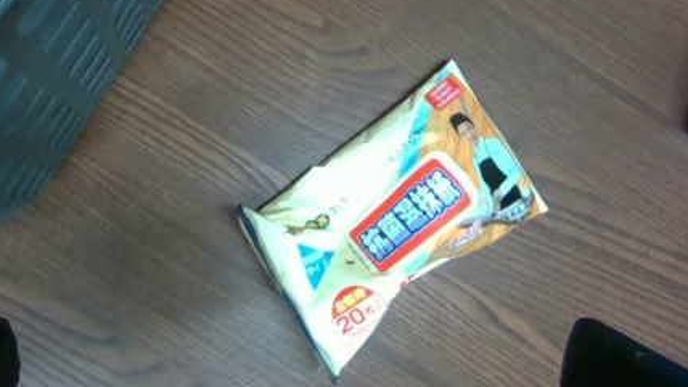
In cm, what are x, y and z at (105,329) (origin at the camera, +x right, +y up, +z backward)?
(-17.0, -9.8, -36.0)

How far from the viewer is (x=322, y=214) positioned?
1.247ft

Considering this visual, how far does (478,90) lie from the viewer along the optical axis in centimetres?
43.2

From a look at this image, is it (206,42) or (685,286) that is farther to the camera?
(685,286)

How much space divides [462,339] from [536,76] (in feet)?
0.725

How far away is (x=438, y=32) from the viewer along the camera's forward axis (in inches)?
16.77

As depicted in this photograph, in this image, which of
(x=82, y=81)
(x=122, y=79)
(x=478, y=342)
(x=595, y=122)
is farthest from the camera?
(x=595, y=122)

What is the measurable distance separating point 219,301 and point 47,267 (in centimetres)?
12.5

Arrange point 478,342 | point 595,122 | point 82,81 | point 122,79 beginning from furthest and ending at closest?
point 595,122
point 478,342
point 122,79
point 82,81

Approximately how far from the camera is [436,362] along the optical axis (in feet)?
1.368

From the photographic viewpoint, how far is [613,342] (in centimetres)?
8.7

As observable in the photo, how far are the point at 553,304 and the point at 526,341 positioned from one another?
0.037 meters

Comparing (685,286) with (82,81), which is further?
(685,286)

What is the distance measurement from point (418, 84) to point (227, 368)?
261 millimetres

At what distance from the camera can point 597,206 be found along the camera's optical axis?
454 mm

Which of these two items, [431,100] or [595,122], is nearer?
[431,100]

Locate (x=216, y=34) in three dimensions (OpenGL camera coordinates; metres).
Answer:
(-0.097, 0.121, -0.383)

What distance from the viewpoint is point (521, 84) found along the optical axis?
44.2 centimetres

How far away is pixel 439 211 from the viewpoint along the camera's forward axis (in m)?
0.373

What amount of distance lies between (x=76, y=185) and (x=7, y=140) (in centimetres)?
16.0

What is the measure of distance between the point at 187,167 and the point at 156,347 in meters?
0.132

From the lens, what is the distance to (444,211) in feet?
1.225

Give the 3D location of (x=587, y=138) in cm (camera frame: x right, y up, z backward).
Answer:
(19.9, 4.6, -45.4)
